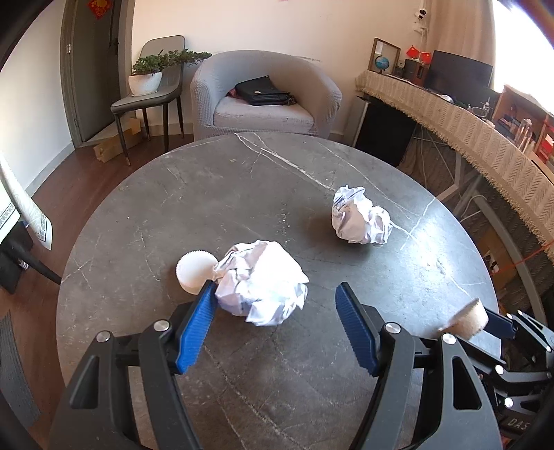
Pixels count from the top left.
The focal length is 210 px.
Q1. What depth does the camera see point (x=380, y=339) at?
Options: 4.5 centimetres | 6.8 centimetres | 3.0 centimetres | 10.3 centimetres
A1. 6.8 centimetres

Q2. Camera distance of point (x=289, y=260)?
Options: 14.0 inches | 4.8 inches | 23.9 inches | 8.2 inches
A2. 4.8 inches

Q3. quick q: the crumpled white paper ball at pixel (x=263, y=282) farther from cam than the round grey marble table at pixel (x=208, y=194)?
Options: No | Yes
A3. No

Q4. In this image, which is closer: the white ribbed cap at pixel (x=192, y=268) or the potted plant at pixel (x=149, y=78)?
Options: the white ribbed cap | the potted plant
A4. the white ribbed cap

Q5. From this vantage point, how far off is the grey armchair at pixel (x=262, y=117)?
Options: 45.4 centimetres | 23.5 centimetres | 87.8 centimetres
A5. 87.8 centimetres

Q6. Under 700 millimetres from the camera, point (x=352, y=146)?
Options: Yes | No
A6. No

